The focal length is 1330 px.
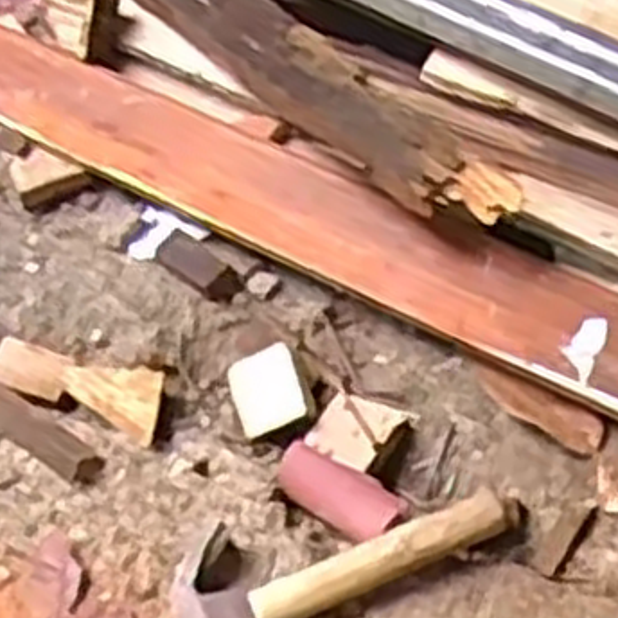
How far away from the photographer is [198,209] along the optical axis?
1023mm

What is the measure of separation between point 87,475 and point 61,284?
180 mm

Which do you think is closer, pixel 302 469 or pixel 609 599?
pixel 609 599

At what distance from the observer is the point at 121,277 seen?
1038 millimetres

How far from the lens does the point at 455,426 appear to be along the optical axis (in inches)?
36.36

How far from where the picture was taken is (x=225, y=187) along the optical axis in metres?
1.02

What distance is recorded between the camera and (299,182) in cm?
101.4

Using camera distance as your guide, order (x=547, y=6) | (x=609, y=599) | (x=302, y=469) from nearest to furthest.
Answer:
(x=609, y=599)
(x=302, y=469)
(x=547, y=6)

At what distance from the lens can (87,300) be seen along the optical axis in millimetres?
1030

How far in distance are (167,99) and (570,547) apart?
1.621 ft

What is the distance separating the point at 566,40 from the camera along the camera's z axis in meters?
0.96

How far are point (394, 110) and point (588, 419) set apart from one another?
0.26 m

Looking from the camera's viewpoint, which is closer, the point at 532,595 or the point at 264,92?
the point at 532,595

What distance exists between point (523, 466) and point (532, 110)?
278 mm

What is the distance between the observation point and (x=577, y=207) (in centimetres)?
96.1

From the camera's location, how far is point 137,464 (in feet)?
3.04

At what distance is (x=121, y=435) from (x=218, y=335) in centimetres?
11.7

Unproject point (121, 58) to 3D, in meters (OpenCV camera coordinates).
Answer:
(-0.153, -0.206, 1.126)

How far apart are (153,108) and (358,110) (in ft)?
0.70

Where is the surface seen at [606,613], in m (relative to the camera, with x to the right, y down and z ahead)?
(0.187, 0.192, 0.814)

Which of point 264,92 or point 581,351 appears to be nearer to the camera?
point 581,351

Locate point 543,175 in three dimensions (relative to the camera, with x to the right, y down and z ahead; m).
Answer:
(0.172, -0.098, 0.969)

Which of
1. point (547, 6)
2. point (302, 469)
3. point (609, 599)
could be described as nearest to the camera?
point (609, 599)
